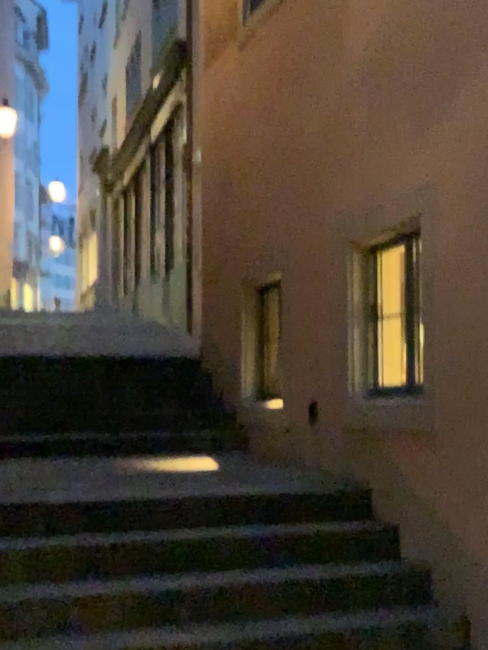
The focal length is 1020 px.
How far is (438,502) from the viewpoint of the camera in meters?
4.79

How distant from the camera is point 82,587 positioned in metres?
4.53

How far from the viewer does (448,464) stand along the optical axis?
185 inches

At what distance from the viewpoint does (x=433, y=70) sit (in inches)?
194

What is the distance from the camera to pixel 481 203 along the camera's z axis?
4.48 meters

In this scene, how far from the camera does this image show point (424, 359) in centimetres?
495

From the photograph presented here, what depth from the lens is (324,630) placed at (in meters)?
4.39

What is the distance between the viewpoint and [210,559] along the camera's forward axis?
4.87 metres
